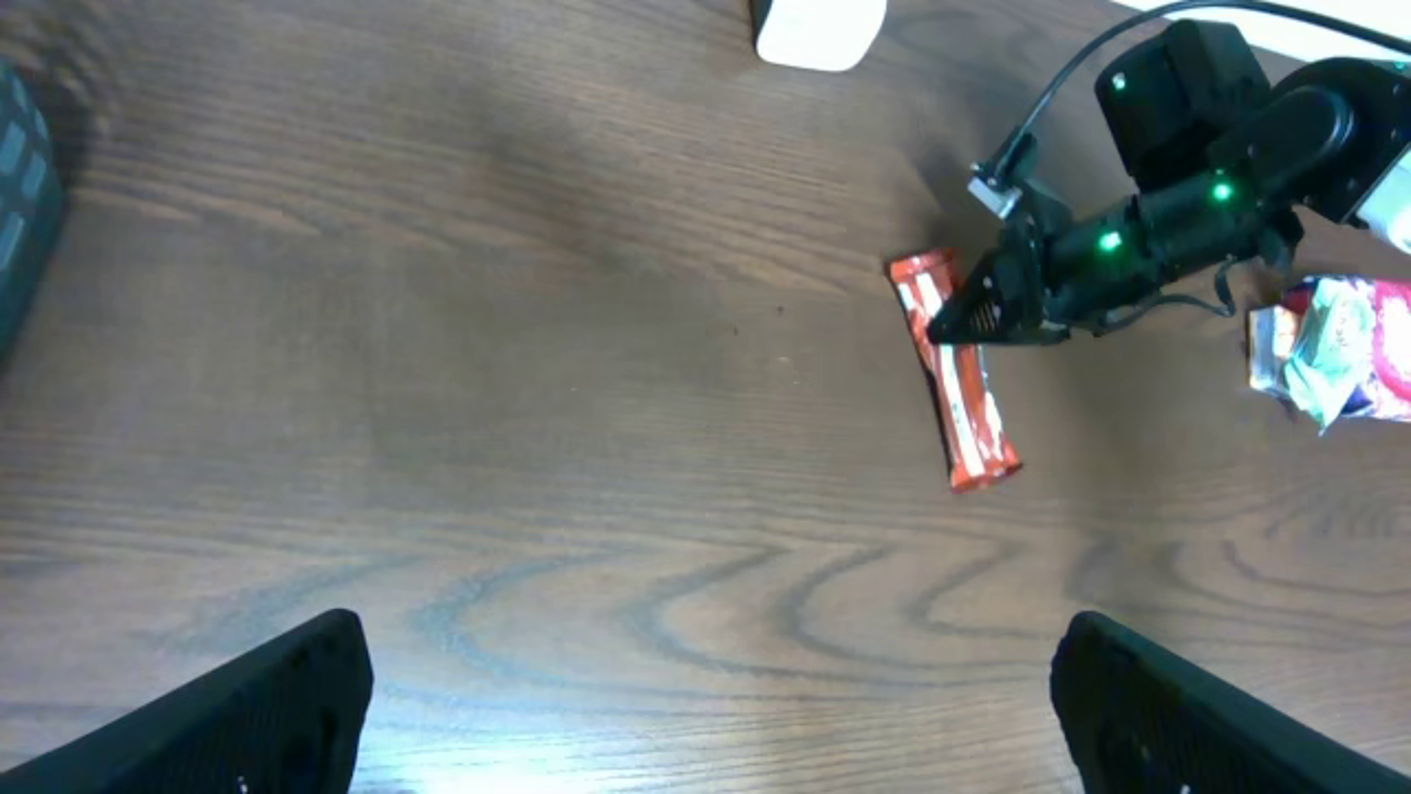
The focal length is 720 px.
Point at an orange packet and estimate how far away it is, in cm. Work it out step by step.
Pixel: (982, 453)
Endpoints: (916, 256), (989, 483)
Size in pixels = sqrt((989 - 916)**2 + (483 - 256)**2) = 238 px
Actual size ~ 17.6 cm
Depth = focal length * actual size / size in pixels = 720 * 17.6 / 238 = 53.2 cm
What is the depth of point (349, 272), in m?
0.416
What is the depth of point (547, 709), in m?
0.398
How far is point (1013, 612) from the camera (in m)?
0.509
